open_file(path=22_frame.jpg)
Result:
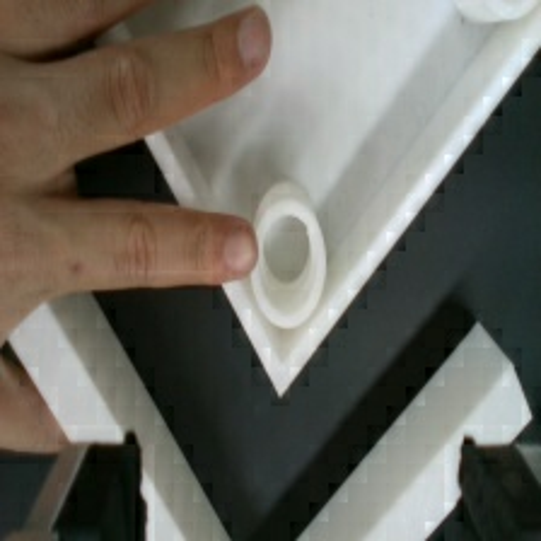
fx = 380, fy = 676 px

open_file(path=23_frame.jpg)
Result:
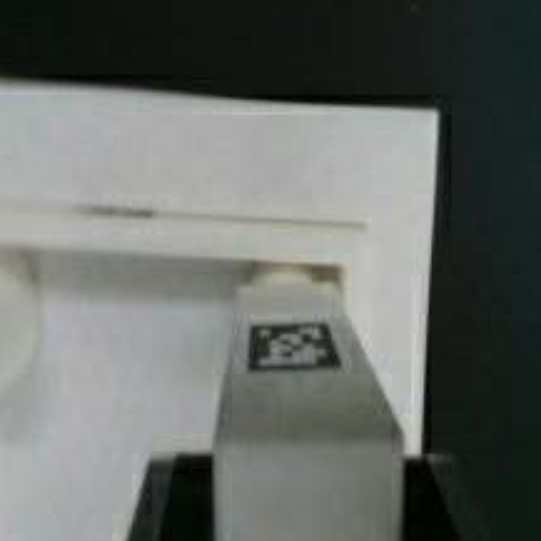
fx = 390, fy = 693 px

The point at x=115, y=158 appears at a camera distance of 12.7 centimeters.
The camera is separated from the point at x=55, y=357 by 16.5 centimeters.
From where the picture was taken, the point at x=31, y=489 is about 17.2 centimeters away.
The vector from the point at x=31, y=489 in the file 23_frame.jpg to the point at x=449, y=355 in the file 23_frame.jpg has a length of 18.0 centimeters.
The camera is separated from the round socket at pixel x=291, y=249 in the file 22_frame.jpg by 19.0 centimeters.
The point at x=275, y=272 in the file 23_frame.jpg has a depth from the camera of 13.1 centimeters.
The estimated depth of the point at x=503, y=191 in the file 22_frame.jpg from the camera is 19.2 centimeters.
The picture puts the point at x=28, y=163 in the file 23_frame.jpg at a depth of 13.0 centimeters.
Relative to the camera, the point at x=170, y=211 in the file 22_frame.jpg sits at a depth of 14.0 centimeters.
